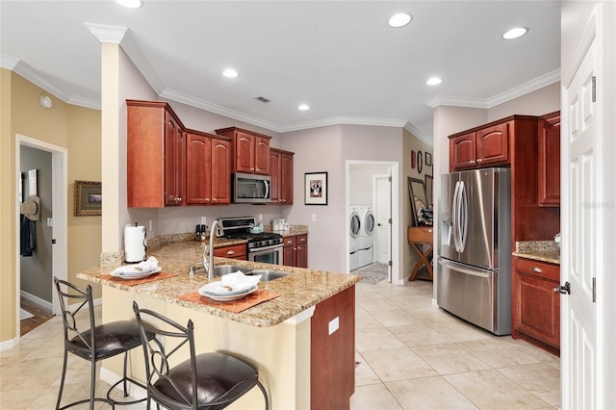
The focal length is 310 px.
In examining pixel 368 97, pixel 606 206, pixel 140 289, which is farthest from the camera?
pixel 368 97

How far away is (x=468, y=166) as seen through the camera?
3.71 meters

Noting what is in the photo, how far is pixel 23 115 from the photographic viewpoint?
3.20m

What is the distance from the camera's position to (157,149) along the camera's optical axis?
8.83ft

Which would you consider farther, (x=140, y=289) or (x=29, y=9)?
(x=29, y=9)

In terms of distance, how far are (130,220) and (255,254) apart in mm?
1694

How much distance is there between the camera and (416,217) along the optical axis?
5.66 m

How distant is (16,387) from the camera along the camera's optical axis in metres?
2.37

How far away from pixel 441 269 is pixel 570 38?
9.40 feet

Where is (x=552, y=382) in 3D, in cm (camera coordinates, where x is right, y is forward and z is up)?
(187, 240, -136)

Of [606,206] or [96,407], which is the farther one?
[96,407]

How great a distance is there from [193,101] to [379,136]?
9.66 ft

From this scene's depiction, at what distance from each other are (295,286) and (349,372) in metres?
0.76

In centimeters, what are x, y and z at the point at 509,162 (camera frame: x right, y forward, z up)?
(208, 324, 44)

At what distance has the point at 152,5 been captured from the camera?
2.16 meters

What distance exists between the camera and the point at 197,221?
14.0 feet

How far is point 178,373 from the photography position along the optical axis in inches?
57.1

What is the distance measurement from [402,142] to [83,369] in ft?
16.6

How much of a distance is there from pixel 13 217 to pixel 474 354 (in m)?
4.53

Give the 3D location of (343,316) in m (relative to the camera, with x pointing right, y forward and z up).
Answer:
(0.22, 1.95, -0.69)

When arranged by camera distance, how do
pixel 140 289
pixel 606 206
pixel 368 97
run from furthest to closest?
pixel 368 97 → pixel 140 289 → pixel 606 206

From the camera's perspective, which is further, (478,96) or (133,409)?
(478,96)

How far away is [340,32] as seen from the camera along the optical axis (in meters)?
2.53
